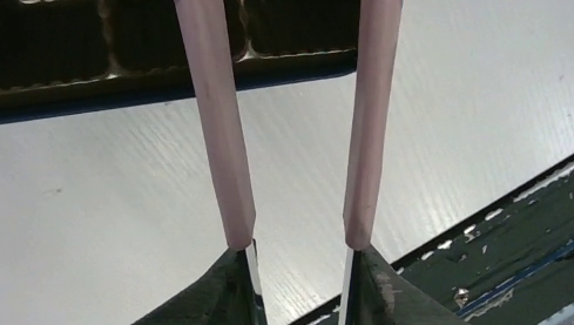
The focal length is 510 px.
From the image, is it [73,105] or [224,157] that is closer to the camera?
[224,157]

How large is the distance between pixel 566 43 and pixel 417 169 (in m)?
0.099

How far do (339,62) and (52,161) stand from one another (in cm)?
13.3

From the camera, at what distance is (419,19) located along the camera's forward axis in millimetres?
233

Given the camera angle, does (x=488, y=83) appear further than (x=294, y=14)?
Yes

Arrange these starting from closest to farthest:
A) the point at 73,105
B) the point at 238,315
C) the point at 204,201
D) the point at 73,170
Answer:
1. the point at 238,315
2. the point at 73,105
3. the point at 73,170
4. the point at 204,201

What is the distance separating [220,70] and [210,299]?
4.3 cm

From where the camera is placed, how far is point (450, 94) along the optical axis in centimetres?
25.4

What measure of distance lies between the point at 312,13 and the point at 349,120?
83mm

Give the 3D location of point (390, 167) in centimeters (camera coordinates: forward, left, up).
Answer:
(26.5, -5.4, -0.3)

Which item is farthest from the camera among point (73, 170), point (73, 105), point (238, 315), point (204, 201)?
point (204, 201)

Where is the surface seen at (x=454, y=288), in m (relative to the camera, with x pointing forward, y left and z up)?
(0.315, -0.106, -0.080)

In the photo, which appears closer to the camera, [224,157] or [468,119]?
[224,157]

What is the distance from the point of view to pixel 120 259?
0.254 metres

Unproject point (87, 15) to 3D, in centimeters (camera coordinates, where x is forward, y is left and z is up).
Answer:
(15.8, 6.0, 4.4)

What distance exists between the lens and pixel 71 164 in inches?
8.95

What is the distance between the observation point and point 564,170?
0.962 ft

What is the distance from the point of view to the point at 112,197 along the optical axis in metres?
0.238

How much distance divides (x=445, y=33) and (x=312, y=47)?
0.095 meters

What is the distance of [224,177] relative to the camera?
0.355 feet

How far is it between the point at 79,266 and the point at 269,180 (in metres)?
0.102

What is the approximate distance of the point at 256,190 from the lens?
253 millimetres

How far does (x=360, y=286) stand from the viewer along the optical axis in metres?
0.105
